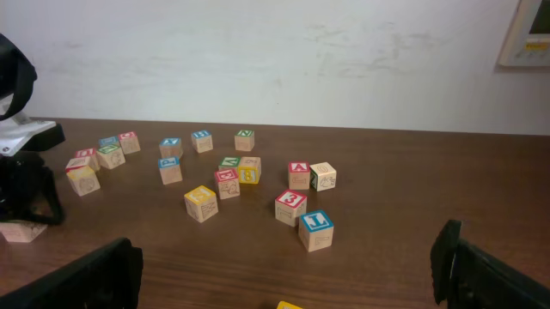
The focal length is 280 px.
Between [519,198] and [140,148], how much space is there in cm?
63.1

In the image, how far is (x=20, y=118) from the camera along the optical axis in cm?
33.5

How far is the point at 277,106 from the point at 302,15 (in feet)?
0.623

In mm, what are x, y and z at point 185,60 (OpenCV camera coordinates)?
(-185, -198, 589)

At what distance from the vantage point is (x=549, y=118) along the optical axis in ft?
1.842

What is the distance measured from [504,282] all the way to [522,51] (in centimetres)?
62.5

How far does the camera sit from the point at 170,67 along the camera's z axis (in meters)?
0.599

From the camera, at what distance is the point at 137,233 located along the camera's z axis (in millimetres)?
345

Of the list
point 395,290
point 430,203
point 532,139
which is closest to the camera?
point 395,290

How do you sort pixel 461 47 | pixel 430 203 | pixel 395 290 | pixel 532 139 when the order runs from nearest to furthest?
1. pixel 395 290
2. pixel 430 203
3. pixel 461 47
4. pixel 532 139

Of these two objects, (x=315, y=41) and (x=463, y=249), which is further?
(x=315, y=41)

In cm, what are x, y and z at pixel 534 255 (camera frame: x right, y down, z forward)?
(29.2, 11.3, 30.8)

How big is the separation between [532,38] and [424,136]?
0.776 ft

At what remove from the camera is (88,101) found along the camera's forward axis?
26.09 inches

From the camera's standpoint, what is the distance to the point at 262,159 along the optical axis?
1.646ft

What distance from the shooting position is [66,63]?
24.48 inches

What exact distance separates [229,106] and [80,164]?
12.15 inches

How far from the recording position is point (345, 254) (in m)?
0.312

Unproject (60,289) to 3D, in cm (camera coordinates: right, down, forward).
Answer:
(-4.6, 2.9, 6.0)

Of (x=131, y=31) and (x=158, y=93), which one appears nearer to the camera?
(x=131, y=31)

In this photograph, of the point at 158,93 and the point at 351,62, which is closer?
the point at 351,62

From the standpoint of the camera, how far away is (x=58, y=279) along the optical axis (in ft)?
0.204

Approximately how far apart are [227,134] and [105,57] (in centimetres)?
31.8
